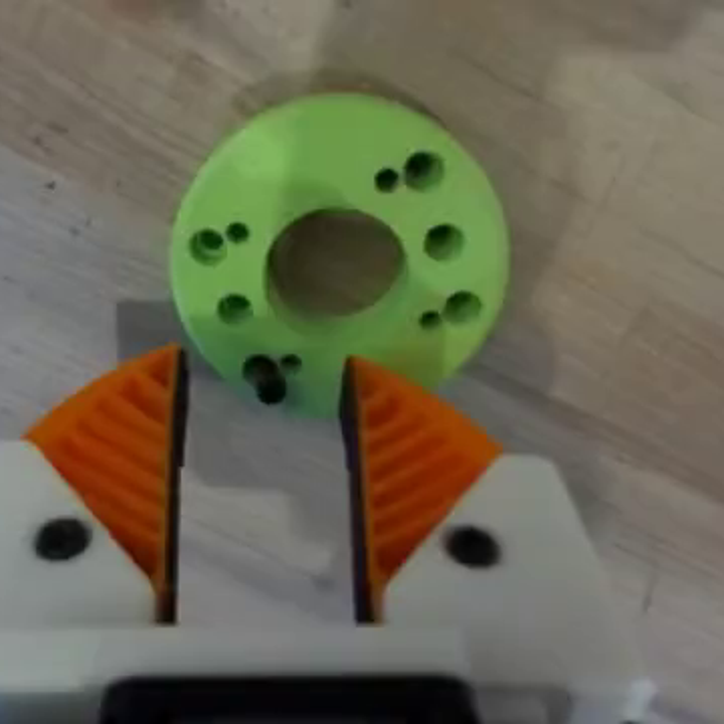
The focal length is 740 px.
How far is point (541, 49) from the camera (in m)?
0.188
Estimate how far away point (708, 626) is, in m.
0.265
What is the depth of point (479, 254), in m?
0.191
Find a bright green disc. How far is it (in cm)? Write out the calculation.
Position in the image: (328, 149)
Opposite edges: (173, 293), (502, 207)
Apparent size = sqrt((502 - 173)^2 + (293 - 207)^2) = 340 px
Real size ≈ 8.9 cm
Depth = focal length * real size / apparent size = 740 * 8.9 / 340 = 19.4 cm
